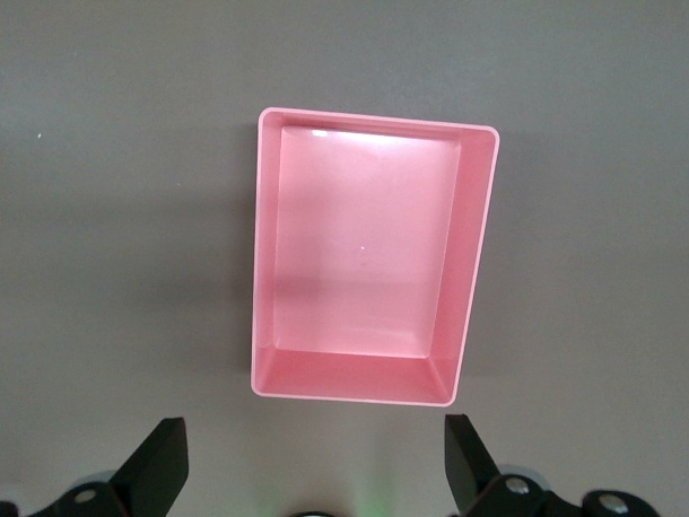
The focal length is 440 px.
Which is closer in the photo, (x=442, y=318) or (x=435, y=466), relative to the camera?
(x=442, y=318)

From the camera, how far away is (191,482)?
2.149 ft

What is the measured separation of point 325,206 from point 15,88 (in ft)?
1.27

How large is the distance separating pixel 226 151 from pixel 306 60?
143mm

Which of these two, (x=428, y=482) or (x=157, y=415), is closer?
(x=157, y=415)

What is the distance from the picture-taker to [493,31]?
0.50 m

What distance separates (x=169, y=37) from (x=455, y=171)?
0.37m

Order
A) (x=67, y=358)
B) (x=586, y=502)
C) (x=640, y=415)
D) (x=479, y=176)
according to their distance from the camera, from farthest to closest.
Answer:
(x=640, y=415)
(x=67, y=358)
(x=479, y=176)
(x=586, y=502)

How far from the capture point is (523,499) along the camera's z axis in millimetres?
98

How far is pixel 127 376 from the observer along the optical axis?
1.990 feet

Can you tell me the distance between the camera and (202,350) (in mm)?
598

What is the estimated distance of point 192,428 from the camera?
63.0 centimetres

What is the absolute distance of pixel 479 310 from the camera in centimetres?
59.1

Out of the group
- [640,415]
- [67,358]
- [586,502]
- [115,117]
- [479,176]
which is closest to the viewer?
[586,502]

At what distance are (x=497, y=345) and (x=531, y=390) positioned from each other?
0.09 meters

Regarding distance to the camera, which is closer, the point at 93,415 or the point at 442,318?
the point at 442,318

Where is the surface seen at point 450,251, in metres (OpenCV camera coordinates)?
(0.133, -0.009, 0.551)

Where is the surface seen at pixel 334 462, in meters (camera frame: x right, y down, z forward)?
(-0.014, 0.307, 0.651)

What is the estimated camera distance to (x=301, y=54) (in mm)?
504

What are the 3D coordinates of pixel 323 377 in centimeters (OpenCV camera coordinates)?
(-2.6, 15.1, 55.0)

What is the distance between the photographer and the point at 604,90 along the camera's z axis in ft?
1.70

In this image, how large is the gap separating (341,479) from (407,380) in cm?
22.3

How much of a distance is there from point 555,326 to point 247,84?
20.07 inches
